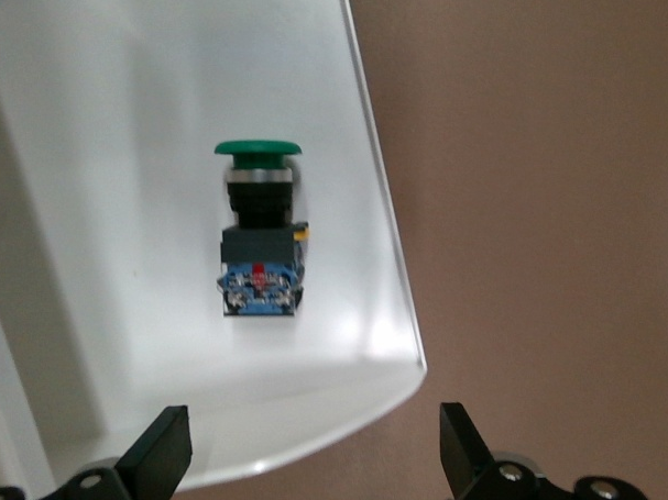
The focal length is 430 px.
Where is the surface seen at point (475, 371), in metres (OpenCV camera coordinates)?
(0.103, 0.089, 0.305)

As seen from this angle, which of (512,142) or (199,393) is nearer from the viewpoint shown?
(199,393)

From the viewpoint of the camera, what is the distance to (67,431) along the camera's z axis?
0.222 m

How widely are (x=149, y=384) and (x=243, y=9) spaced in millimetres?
192

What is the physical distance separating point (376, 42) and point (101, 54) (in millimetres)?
165

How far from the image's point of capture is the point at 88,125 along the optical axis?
211 mm

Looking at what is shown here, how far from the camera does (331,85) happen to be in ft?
0.671

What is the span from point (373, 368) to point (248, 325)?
0.068m

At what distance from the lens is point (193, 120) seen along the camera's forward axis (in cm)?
20.9

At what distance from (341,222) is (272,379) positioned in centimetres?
8.8

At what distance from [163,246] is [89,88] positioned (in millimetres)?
84

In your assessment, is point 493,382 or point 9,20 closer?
point 9,20

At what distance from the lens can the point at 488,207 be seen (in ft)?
0.959

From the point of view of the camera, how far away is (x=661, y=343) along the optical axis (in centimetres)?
29.9

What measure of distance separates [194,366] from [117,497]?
0.126 meters

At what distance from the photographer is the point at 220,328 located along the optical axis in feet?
0.716

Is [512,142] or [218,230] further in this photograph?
[512,142]

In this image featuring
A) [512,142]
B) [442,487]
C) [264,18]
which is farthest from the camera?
[442,487]

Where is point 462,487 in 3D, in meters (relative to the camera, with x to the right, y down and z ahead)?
(0.036, 0.066, 0.115)

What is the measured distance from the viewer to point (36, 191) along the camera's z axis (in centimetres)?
21.4

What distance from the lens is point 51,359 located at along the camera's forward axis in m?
0.221

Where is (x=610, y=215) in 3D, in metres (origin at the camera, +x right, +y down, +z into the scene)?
(0.192, -0.024, 0.291)

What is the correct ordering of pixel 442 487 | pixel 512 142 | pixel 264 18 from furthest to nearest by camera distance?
pixel 442 487
pixel 512 142
pixel 264 18
